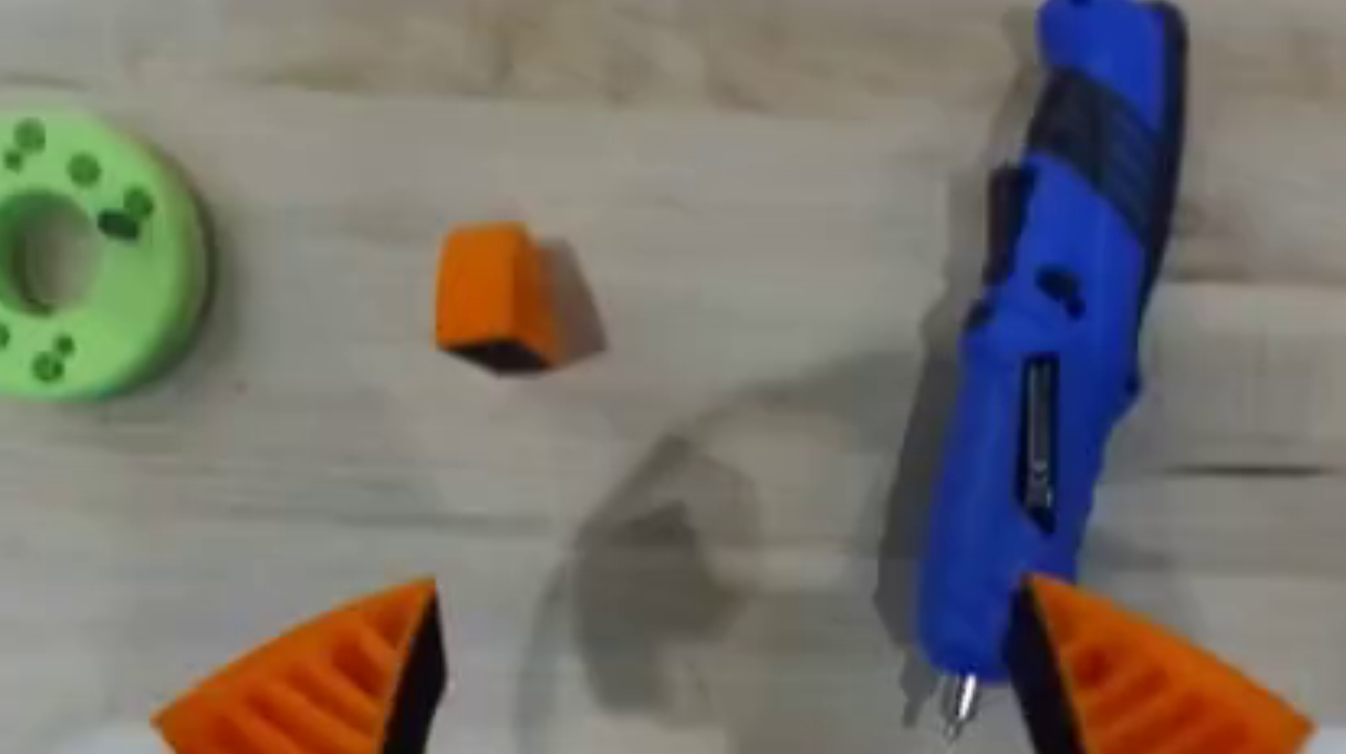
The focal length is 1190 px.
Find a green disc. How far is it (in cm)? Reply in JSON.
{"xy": [56, 251], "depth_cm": 38.0}
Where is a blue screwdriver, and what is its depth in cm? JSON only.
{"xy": [1055, 313], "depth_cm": 34.0}
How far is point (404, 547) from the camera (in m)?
0.387
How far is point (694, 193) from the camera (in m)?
0.379
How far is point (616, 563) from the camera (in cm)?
38.7
